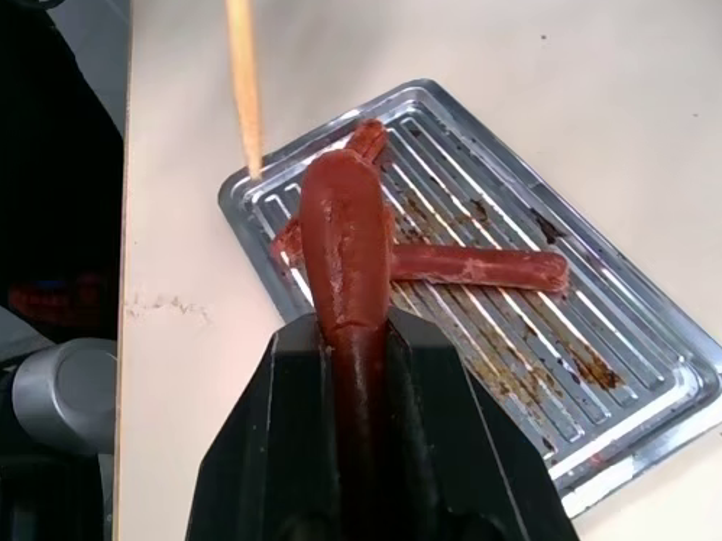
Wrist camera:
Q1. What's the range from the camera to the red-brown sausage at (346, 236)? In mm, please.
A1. The distance from the camera to the red-brown sausage at (346, 236) is 89 mm.

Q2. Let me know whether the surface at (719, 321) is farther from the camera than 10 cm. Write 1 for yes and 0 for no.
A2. 1

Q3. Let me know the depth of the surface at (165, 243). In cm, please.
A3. Seen from the camera, the surface at (165, 243) lies at a depth of 31.0 cm.

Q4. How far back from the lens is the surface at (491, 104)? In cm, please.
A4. The z-distance from the camera to the surface at (491, 104) is 30.8 cm.

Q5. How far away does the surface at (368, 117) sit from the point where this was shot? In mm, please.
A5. From the lens, the surface at (368, 117) is about 313 mm away.

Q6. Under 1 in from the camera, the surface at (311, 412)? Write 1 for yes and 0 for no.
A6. 0

